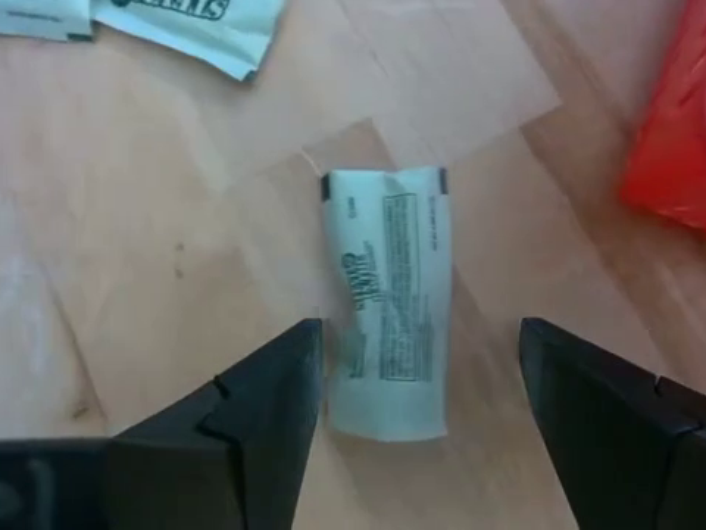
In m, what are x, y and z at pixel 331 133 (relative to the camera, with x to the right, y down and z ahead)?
(-0.005, -0.032, 0.117)

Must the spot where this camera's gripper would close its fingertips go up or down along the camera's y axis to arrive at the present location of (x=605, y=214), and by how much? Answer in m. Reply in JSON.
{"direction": "up", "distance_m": 0.030}

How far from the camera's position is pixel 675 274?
0.105 metres

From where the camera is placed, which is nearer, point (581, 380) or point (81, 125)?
point (581, 380)

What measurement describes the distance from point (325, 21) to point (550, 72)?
57mm

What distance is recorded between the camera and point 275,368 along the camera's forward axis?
0.079 meters

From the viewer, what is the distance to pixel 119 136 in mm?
123

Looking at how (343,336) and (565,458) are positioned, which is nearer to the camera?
(565,458)

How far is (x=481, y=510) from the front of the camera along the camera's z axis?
10.3 cm

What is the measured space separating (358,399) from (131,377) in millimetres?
54

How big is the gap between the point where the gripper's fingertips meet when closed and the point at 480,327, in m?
0.011

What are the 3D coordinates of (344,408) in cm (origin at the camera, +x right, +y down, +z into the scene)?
(-0.2, 3.1, 10.5)

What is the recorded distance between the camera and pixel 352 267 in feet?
0.359

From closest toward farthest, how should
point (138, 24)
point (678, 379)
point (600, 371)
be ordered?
1. point (600, 371)
2. point (678, 379)
3. point (138, 24)

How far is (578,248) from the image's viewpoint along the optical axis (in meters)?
0.108

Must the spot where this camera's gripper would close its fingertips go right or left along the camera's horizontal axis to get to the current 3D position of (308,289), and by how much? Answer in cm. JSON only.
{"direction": "left", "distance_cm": 2.9}

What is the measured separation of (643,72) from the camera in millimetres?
111

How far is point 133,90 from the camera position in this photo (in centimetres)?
12.4

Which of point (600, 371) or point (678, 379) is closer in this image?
point (600, 371)

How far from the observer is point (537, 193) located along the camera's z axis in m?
0.111

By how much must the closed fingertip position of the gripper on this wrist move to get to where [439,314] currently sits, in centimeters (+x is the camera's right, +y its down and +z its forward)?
(0.1, -0.7, 0.1)

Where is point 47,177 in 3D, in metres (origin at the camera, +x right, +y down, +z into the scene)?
(-0.075, -0.022, 0.123)

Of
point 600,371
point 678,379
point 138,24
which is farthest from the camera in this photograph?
point 138,24

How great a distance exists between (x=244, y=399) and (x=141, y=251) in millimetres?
65

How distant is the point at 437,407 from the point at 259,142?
7.5 centimetres

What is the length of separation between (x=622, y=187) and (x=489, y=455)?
0.225ft

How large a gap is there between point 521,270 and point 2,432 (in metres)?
0.126
